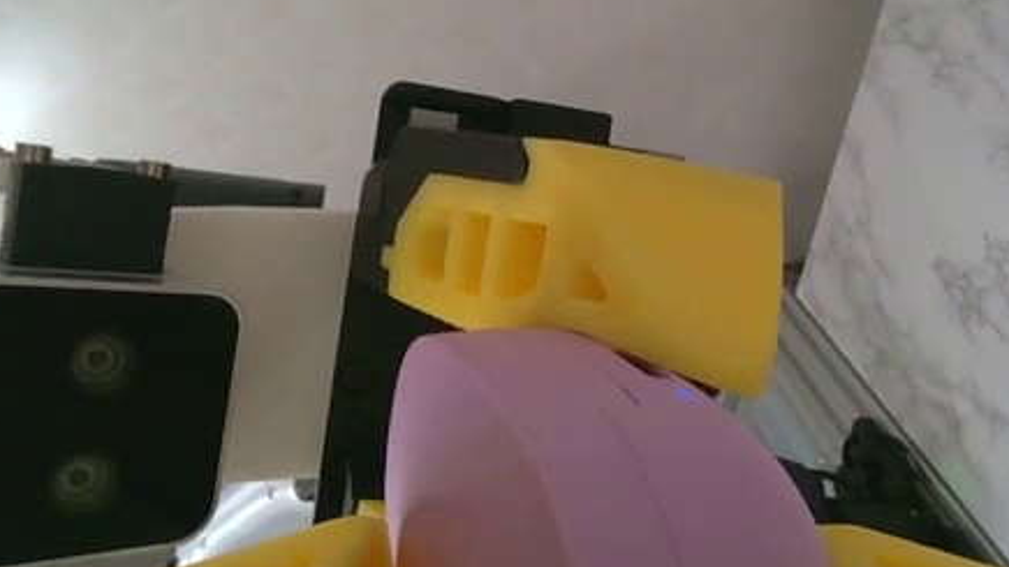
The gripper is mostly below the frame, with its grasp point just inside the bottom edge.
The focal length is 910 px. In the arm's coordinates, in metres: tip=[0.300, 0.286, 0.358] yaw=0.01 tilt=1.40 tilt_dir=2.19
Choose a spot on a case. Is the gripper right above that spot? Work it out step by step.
Case: at (616, 551)
Where the gripper would land: (605, 547)
Gap right in the picture ~ 0.029 m
Gap up in the picture ~ -0.004 m
Picture right, in the arm's axes = (cos(yaw), sin(yaw)) = (cos(0.01), sin(0.01)) = (1.000, 0.010)
Picture up, in the arm's axes = (-sin(yaw), cos(yaw)) = (-0.010, 1.000)
Move = gap right * picture right + gap up * picture up = 0.029 * (1.000, 0.010) + (-0.004) * (-0.010, 1.000) = (0.029, -0.004) m
Target = tip + move = (0.300, 0.286) + (0.029, -0.004) = (0.329, 0.282) m
Distance to move = sqrt(0.029**2 + (-0.004)**2) = 0.029 m
Lined up (within 0.02 m)? 0.029 >= 0.02, so no
